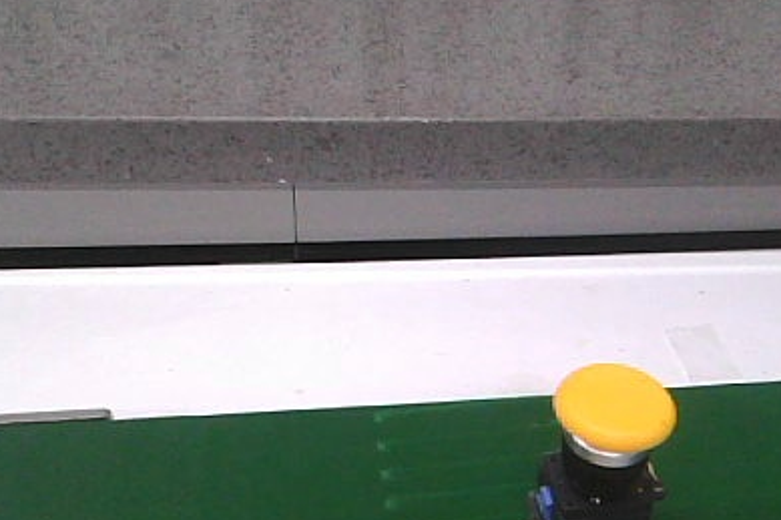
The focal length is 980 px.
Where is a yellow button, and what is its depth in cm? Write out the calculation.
Position in the image: (613, 406)
Edges: (555, 408), (675, 408)
Size in the image = 675 - 555 = 120 px
True size: about 3.8 cm
Distance from the camera = focal length * true size / size in the image = 980 * 3.8 / 120 = 31.0 cm
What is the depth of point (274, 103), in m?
0.541
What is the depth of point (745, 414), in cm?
41.6
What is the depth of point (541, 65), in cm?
60.0
